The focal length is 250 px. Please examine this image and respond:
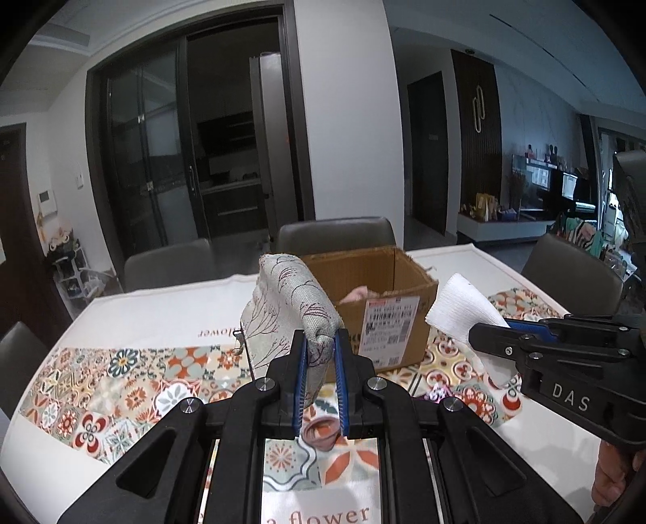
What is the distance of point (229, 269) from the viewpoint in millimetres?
2407

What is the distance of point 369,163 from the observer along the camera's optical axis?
136.2cm

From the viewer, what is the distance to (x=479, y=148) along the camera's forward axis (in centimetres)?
202.8

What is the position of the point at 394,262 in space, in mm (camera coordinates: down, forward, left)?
(-21, 428, -132)

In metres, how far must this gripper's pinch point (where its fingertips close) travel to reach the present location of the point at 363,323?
0.180

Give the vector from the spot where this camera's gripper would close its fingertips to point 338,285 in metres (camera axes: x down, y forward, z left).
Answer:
(-0.014, 0.305, -0.032)

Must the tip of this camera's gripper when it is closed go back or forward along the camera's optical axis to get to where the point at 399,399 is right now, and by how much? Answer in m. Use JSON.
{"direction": "back", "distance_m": 0.063}

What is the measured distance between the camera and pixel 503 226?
80.69 inches

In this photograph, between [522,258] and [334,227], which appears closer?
[334,227]

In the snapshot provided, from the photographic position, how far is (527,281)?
504 mm

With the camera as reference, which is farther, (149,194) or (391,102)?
(149,194)

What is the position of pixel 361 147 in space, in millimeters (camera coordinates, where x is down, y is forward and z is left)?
(-746, 1313, -246)

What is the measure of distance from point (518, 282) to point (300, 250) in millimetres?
652

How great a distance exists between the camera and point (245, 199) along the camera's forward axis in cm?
315.0

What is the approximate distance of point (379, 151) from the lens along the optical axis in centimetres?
133.4

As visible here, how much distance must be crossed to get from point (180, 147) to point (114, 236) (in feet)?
2.732

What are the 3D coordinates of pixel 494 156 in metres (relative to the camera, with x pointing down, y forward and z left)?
(-1.339, 2.069, -1.976)

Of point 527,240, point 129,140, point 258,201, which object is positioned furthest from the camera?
point 258,201

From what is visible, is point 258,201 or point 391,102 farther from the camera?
point 258,201

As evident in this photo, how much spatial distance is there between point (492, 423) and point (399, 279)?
0.286 m

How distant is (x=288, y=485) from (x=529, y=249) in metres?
3.243

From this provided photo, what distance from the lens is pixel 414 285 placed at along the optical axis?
36.4 centimetres

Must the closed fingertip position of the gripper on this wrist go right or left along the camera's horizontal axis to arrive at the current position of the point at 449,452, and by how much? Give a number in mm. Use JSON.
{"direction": "right", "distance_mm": 36}

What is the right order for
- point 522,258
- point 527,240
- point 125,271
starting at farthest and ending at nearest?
point 527,240
point 522,258
point 125,271

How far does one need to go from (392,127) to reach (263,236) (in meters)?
2.284

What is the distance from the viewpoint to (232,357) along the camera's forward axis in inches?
16.38

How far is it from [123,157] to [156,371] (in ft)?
5.416
